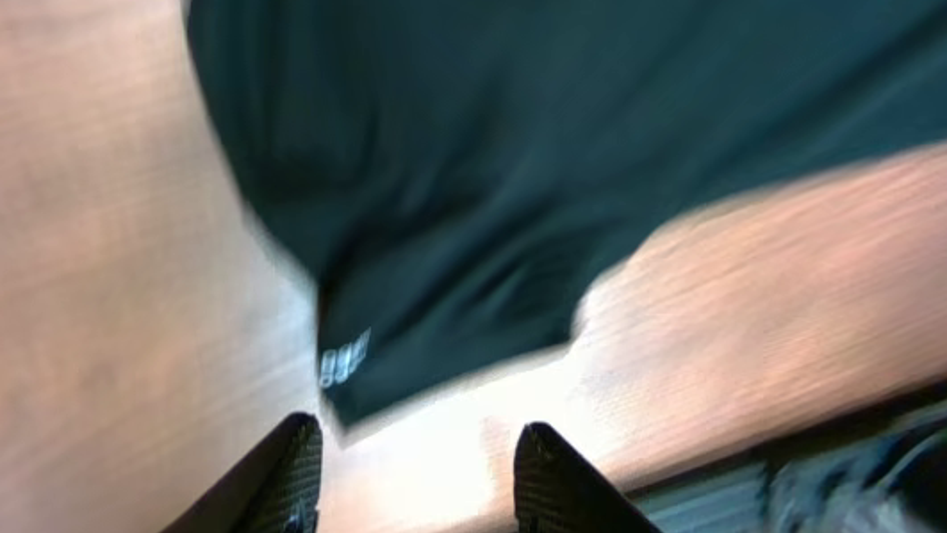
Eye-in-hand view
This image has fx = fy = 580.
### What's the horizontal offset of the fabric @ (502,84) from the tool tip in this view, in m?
Right: 0.034m

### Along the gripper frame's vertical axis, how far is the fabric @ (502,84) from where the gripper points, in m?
Up: 0.023m

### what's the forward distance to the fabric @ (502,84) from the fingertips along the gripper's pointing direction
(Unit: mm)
176mm

